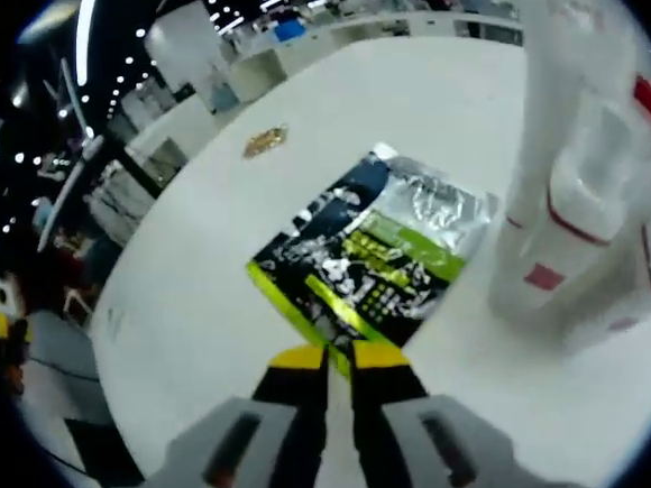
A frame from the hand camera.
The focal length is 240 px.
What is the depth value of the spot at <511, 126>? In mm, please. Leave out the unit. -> 174
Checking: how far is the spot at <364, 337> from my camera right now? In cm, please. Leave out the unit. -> 12.4
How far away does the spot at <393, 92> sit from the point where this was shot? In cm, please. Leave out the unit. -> 28.1
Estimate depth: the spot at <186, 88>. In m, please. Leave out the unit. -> 2.928
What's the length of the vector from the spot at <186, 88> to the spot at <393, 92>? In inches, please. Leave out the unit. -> 176.1
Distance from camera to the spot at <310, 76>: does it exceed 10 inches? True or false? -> true
